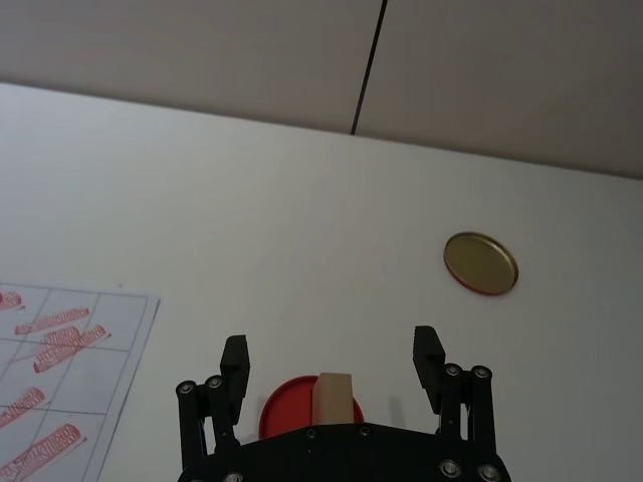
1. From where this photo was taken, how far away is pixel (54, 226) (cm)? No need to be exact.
30 cm.
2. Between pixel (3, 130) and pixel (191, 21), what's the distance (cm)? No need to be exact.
20 cm.
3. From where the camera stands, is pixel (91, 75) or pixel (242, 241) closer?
Pixel (242, 241).
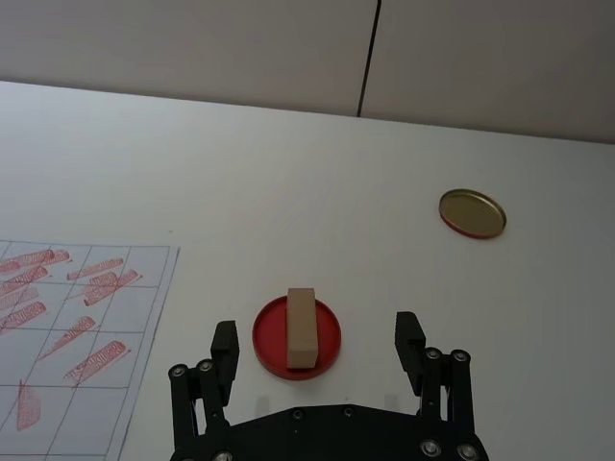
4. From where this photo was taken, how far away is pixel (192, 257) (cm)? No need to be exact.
32 cm.
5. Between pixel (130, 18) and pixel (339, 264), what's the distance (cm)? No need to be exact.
38 cm.
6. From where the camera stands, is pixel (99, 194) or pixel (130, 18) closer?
Pixel (99, 194).
